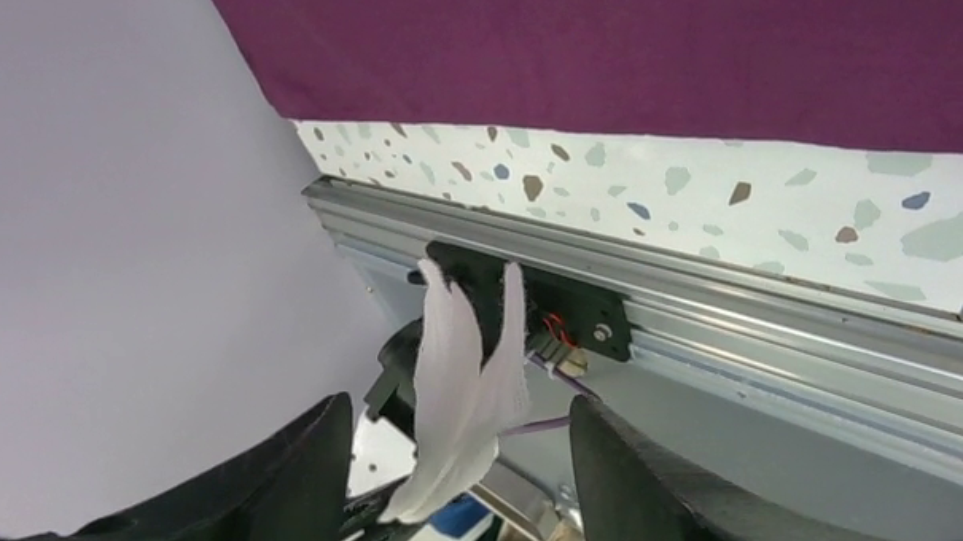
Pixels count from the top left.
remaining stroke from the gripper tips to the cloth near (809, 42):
14.9 cm.
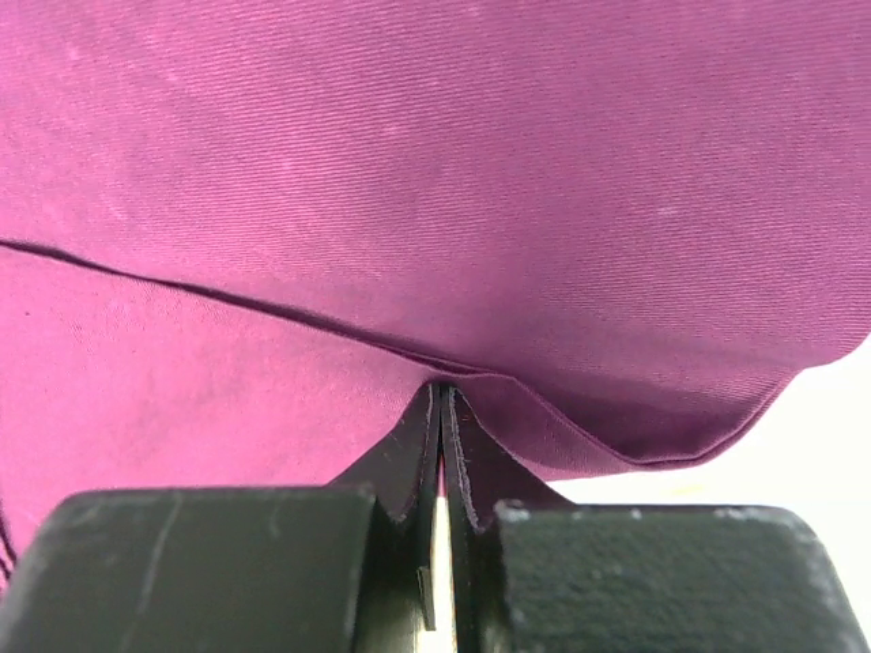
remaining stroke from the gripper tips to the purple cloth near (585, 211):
1.0 cm.
